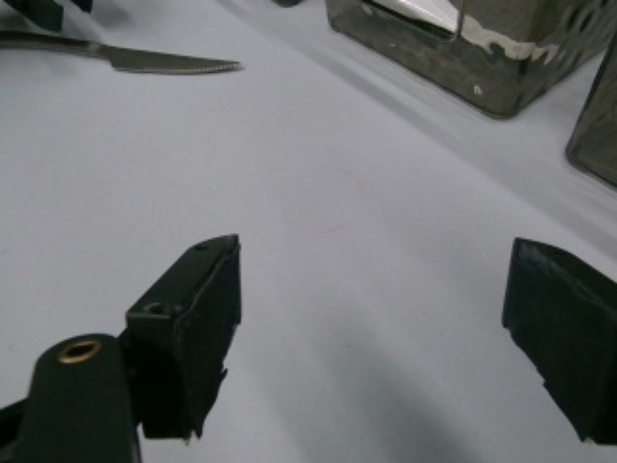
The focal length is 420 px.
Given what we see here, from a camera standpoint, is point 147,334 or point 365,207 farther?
point 365,207

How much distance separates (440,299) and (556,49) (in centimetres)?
13.4

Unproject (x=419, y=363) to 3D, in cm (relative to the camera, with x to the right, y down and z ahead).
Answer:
(4.0, 4.7, 14.7)

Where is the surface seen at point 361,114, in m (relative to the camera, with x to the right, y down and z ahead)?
(0.029, -0.064, 0.229)

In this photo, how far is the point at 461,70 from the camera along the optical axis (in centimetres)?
20.7

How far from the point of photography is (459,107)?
0.218 meters

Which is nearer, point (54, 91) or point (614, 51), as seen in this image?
point (614, 51)

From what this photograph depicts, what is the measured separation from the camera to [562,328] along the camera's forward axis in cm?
7.7

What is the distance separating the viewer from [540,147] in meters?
0.192

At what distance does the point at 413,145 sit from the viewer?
0.208 meters

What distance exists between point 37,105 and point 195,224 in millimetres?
178

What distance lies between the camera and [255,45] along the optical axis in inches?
11.43

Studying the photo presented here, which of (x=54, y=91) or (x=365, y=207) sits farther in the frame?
(x=54, y=91)

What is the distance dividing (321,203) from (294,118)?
2.57 inches

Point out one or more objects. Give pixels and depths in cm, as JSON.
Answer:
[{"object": "knife", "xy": [105, 51], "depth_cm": 31.2}]

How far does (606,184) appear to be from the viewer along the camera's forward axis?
17.3 cm

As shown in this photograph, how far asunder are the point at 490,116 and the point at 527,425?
14.6 centimetres

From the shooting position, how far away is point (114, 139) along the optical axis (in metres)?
0.257
